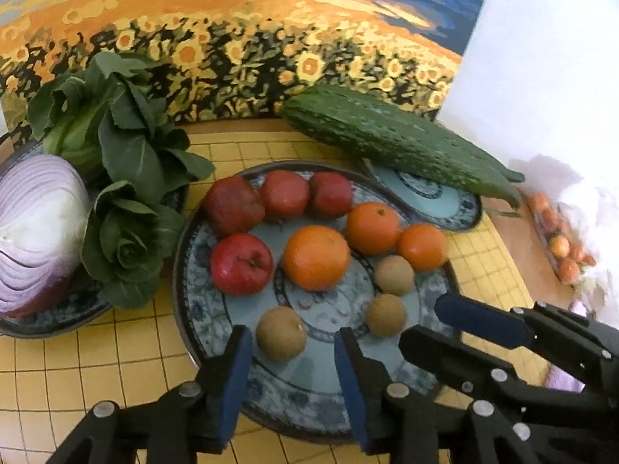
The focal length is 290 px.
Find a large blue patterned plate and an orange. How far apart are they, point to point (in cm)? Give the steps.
Large blue patterned plate: pixel (296, 397), depth ≈ 12.8 cm
Orange: pixel (317, 254), depth ≈ 14.2 cm
Difference across the image ≈ 6.9 cm
Depth difference = 14.2 - 12.8 = 1.4 cm
Distance = sqrt(difference across the image^2 + depth difference^2) = sqrt(6.9^2 + 1.4^2) = 7.0 cm
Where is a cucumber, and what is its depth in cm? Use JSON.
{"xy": [354, 121], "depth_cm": 18.7}
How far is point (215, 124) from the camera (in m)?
0.233
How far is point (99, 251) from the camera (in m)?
0.106
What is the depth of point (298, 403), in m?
0.125
